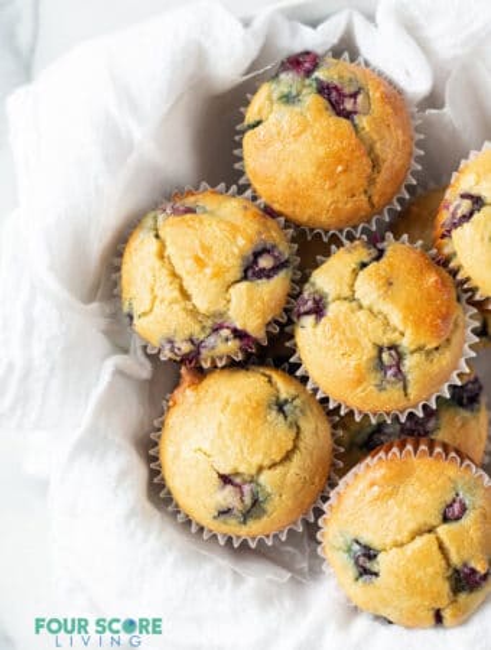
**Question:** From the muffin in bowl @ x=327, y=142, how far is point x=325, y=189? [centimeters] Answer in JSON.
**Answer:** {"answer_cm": 1.8}

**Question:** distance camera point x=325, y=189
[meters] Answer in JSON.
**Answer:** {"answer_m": 0.620}

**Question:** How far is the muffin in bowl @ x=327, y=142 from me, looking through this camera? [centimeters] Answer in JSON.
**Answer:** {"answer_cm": 61.7}

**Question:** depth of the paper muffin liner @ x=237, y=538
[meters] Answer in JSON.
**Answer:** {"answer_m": 0.645}

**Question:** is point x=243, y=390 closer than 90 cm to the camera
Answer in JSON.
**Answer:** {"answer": true}

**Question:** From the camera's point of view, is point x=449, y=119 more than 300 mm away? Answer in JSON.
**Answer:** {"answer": true}

